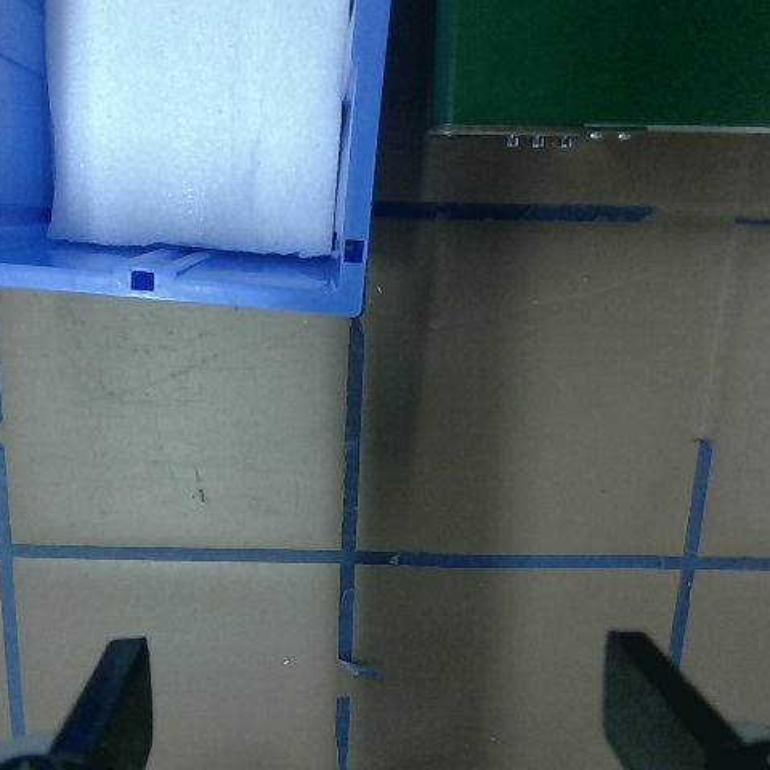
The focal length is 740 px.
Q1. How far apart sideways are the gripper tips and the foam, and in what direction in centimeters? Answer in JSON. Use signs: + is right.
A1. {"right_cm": -8.0}

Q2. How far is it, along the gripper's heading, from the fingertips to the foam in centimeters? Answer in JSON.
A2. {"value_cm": 28.2}

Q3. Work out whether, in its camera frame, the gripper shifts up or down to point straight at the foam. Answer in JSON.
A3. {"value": "up"}

